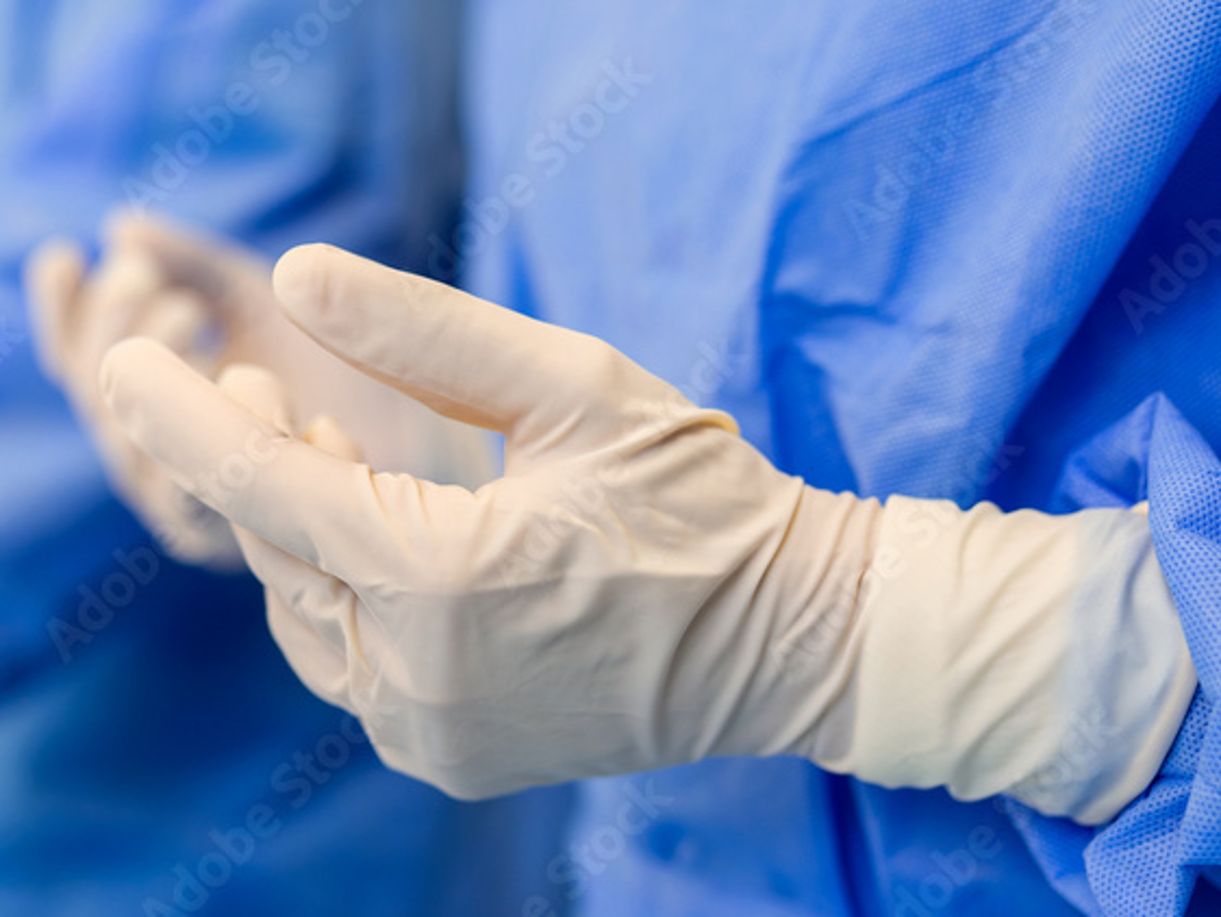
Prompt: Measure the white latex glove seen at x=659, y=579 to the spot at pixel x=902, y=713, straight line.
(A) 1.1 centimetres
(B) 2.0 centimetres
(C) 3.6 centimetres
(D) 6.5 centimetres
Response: D

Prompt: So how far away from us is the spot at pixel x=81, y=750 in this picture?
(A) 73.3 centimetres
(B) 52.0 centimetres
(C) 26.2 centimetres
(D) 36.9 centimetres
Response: A

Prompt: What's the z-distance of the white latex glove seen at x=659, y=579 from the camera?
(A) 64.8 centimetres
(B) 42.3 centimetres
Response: B

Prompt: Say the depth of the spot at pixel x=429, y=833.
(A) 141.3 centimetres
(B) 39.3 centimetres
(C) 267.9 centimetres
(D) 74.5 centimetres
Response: D

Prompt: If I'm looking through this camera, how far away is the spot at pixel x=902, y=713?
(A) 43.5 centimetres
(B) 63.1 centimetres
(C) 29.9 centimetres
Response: A

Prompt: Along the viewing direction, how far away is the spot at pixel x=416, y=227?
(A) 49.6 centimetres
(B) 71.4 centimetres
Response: B

